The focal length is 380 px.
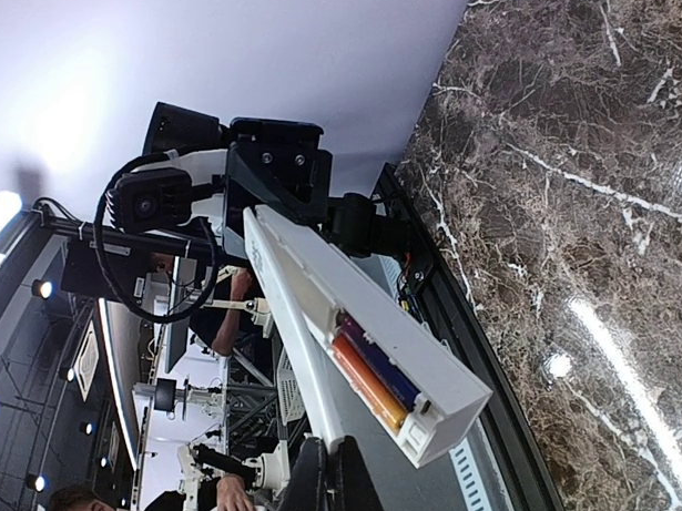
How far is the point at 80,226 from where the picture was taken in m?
0.702

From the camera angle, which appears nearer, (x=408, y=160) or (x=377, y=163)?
(x=408, y=160)

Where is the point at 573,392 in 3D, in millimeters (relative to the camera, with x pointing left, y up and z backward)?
(-206, -120, -277)

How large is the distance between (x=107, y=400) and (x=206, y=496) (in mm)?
5062

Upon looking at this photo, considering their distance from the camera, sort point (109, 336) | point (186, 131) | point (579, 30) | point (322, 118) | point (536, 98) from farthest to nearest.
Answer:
point (109, 336) → point (322, 118) → point (536, 98) → point (579, 30) → point (186, 131)

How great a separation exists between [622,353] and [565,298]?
0.269ft

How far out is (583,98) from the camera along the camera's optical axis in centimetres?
30.8

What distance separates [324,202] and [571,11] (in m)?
0.385

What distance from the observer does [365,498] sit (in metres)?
0.064

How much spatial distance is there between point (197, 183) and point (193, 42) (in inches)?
17.75

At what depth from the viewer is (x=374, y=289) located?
0.474 feet

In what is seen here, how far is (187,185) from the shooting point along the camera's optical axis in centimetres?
22.5

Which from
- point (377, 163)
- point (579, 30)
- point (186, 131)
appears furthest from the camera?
point (377, 163)

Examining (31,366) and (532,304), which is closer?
(532,304)

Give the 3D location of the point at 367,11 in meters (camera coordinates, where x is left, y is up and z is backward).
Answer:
(-0.047, 0.407, -0.545)

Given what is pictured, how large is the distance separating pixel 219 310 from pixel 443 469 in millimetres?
1119

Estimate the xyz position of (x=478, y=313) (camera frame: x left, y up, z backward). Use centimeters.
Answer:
(-16.3, -6.8, -42.7)

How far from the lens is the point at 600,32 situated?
0.281 m

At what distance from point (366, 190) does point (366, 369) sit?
674mm

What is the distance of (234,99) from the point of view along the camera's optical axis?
0.614 meters

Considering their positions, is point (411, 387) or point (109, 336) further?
point (109, 336)

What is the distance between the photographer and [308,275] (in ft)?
0.500

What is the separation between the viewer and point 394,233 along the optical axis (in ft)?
1.910
